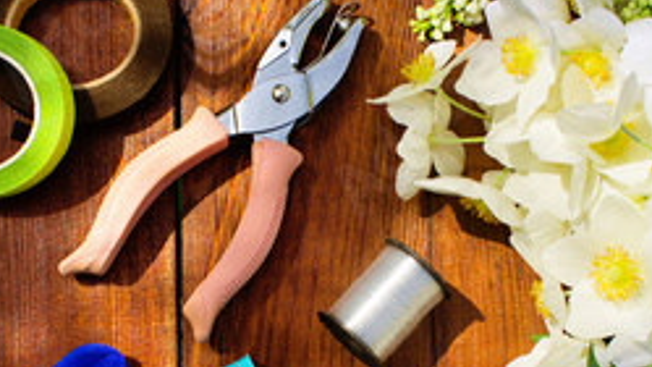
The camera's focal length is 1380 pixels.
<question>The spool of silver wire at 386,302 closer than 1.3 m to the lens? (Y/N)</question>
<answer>Y</answer>
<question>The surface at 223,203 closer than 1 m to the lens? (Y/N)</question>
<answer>Y</answer>
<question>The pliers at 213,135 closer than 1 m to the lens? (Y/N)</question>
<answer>Y</answer>
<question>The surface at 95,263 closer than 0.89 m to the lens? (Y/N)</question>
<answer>Y</answer>
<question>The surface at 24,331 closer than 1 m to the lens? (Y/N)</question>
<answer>Y</answer>
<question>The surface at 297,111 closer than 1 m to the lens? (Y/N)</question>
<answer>Y</answer>
